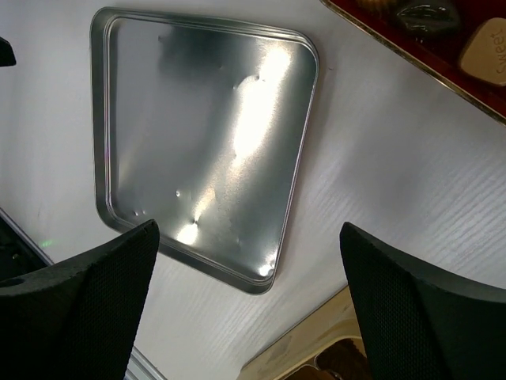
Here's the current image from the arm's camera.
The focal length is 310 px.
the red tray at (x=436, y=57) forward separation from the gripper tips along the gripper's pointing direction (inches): 2.4
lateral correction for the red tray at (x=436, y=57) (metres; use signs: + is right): 0.090
